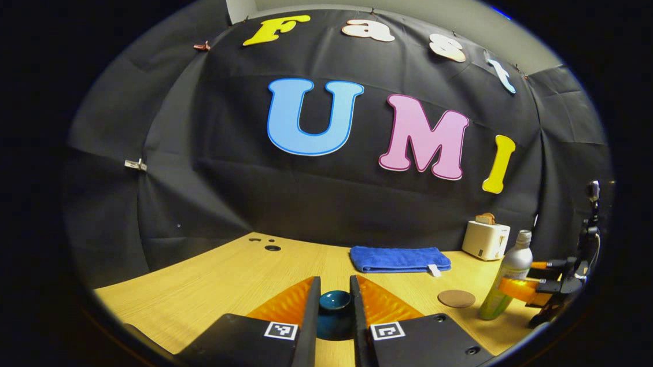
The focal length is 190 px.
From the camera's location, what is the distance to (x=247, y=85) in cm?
60.5

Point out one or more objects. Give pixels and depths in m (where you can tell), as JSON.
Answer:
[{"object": "light wood-grain table", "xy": [215, 281], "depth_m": 0.278}, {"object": "dark teal glazed teacup lid", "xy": [334, 316], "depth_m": 0.092}, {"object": "bottle", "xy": [506, 278]}]

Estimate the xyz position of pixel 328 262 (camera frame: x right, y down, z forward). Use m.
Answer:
(0.004, 0.272, 0.524)

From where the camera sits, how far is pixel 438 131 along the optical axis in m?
0.626

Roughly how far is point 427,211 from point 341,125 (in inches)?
19.74

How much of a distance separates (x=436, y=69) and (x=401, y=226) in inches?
34.17

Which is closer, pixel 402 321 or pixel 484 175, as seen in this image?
pixel 402 321

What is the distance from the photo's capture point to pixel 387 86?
0.634 m

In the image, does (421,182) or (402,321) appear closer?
(402,321)

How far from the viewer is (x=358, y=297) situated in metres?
0.097

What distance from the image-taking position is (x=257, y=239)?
0.656 meters

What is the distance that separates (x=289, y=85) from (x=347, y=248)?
761 millimetres

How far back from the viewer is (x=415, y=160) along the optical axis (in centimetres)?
64.2

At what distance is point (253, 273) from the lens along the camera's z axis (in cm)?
37.1

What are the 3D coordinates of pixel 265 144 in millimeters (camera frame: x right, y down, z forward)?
(-224, -161, 644)

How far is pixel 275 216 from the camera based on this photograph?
706 mm

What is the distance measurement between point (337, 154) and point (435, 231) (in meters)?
0.543
